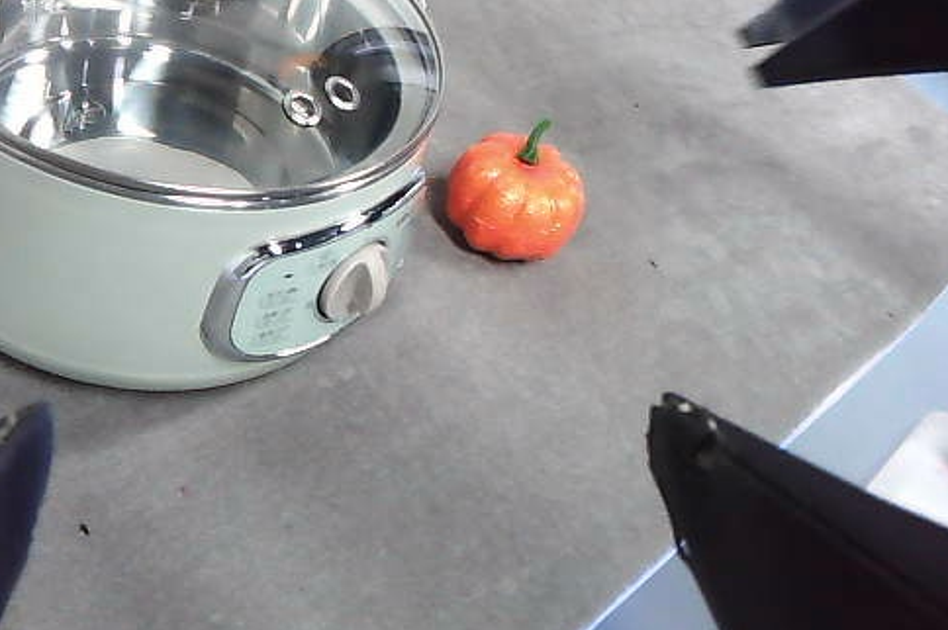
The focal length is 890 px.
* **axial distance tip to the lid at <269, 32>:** 37.3 centimeters
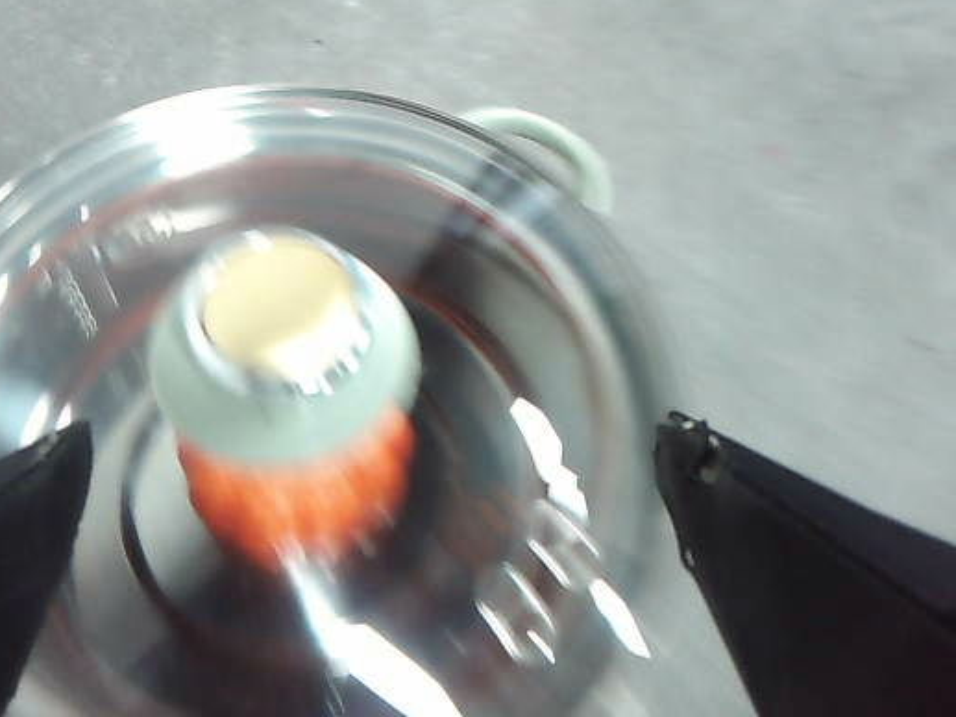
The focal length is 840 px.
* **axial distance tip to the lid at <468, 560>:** 15.0 centimeters
